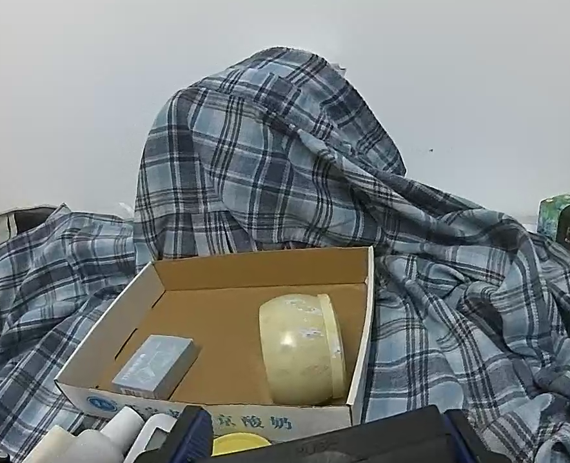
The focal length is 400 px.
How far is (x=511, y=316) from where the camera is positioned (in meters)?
0.24

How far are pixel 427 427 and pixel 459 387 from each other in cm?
15.0

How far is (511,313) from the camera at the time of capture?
0.24 meters

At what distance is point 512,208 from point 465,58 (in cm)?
20.1

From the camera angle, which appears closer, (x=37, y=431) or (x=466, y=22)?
(x=37, y=431)

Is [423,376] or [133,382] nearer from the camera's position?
[423,376]

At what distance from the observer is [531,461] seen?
14.8 centimetres

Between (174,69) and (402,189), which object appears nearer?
(402,189)

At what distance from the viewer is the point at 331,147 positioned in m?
0.34

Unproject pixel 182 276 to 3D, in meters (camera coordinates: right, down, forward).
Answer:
(-0.110, 0.045, 0.412)

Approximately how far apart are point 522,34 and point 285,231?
1.186 ft

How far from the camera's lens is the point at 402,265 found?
338 millimetres

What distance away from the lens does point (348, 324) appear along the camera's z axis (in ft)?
1.03

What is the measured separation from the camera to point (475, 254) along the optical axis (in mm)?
301

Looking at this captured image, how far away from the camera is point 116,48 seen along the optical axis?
0.49m

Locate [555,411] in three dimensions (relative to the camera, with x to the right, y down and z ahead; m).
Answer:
(0.148, 0.092, 0.163)

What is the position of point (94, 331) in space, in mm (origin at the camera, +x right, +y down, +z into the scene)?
(-173, 82, 321)

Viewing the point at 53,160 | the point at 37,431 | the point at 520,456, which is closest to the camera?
the point at 520,456

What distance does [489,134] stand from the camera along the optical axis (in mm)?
428

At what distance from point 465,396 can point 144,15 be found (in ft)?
1.84

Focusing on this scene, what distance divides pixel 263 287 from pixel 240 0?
0.35 meters

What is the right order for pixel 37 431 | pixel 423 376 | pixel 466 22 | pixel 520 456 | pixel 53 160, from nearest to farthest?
pixel 520 456, pixel 423 376, pixel 37 431, pixel 466 22, pixel 53 160

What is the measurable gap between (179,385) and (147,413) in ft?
0.16
